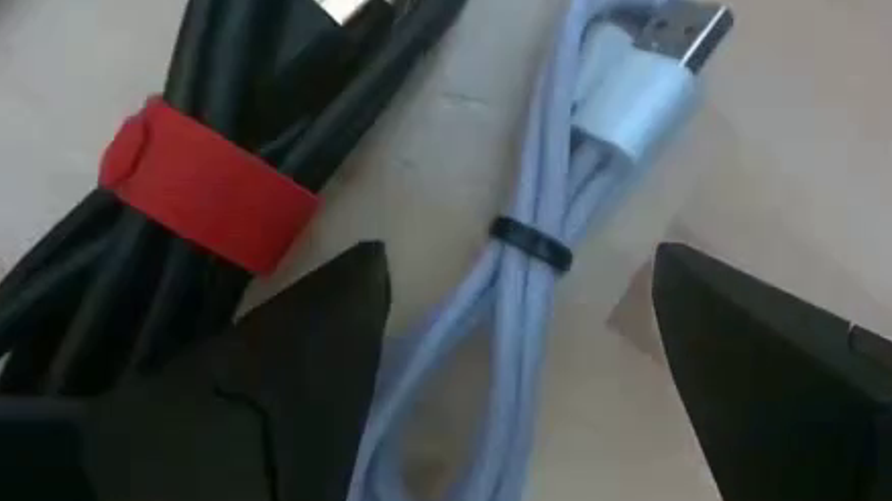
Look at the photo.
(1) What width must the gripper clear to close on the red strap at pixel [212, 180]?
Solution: 0.6 in wide.
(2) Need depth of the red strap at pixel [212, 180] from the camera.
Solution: 3.4 in.
